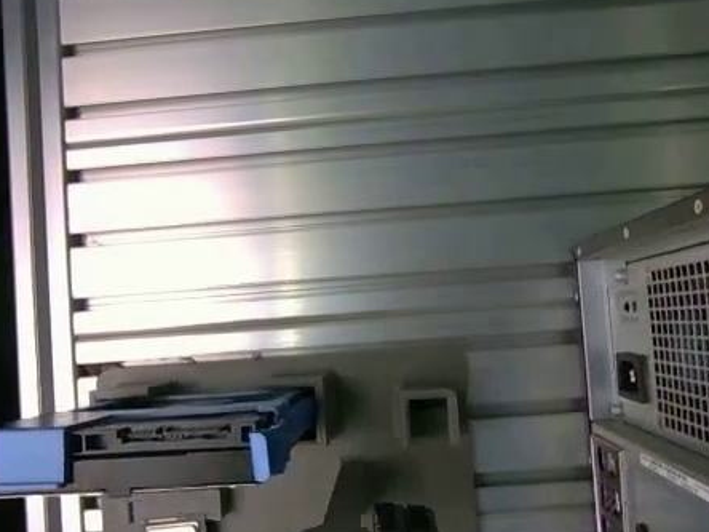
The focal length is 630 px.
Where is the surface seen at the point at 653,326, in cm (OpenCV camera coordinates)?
(14.3, 2.9, 29.7)

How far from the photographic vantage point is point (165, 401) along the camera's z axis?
33.8cm

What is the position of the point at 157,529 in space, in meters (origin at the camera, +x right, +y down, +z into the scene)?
(-0.111, 0.149, 0.349)

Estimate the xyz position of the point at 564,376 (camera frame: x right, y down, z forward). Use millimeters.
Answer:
(123, 64, 364)

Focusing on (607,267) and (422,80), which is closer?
(607,267)

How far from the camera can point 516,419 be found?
36.3 centimetres

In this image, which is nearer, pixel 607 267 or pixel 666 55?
pixel 607 267

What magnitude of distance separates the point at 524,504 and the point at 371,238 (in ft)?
0.587

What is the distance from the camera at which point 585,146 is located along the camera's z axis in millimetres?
376

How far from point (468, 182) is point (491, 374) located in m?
0.114

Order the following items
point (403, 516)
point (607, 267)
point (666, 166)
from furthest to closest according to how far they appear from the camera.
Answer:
point (666, 166) → point (607, 267) → point (403, 516)

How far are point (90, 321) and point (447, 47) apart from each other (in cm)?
27.3

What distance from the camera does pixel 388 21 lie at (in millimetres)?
389

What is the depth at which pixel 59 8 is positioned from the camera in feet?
1.311

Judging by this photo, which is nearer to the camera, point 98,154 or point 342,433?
point 342,433

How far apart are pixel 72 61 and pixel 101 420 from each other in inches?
10.14

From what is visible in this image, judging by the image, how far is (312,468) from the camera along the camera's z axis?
36.1cm

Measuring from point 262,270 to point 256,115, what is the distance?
0.094 metres

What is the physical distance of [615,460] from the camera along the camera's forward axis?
314 millimetres

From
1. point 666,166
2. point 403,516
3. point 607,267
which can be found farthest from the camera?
point 666,166

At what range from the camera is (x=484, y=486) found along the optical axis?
1.185 feet

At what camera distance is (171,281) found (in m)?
0.382

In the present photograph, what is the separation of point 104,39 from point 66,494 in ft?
0.950
